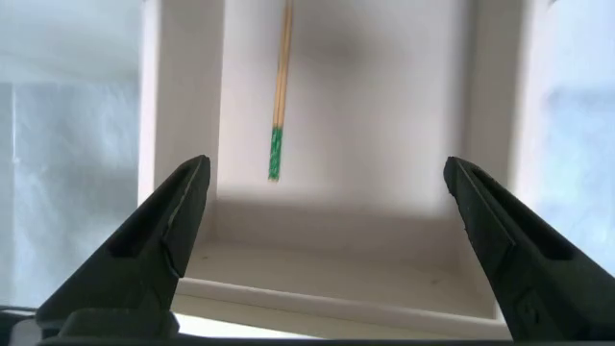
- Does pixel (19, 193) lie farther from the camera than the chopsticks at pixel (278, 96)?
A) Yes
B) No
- A) Yes
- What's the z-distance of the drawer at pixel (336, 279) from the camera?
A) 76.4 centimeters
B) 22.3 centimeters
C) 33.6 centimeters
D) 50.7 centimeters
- C) 33.6 centimeters
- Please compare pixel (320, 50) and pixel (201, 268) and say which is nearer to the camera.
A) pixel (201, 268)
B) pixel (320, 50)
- A) pixel (201, 268)
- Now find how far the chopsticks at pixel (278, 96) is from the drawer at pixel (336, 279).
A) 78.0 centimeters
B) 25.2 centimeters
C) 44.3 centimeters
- B) 25.2 centimeters
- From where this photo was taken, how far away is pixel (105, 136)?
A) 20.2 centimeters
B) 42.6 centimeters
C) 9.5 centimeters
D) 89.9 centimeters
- D) 89.9 centimeters
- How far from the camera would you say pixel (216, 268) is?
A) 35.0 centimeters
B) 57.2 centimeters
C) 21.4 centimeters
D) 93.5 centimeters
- A) 35.0 centimeters
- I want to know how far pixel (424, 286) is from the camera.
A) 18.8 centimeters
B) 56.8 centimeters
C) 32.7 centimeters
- C) 32.7 centimeters
